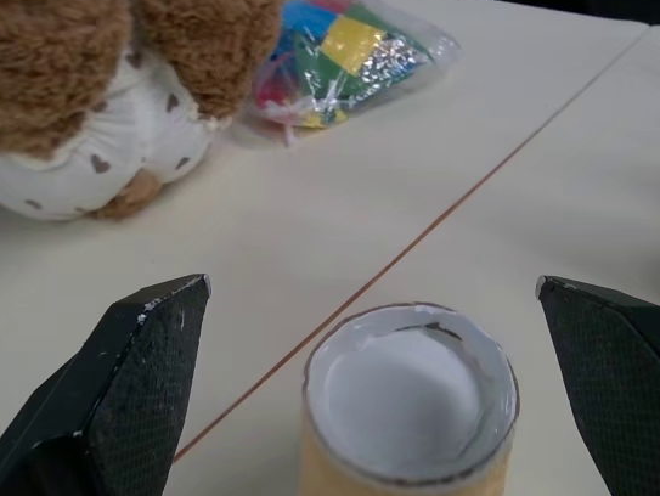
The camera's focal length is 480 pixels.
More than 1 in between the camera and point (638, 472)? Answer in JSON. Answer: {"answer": true}
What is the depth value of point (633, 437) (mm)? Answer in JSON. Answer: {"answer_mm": 70}
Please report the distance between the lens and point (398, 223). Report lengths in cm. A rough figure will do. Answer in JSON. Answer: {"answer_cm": 29}
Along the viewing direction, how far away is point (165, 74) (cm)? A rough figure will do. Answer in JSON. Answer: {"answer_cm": 26}
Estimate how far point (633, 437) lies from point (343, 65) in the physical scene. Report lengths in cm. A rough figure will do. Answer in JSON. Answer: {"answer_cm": 36}
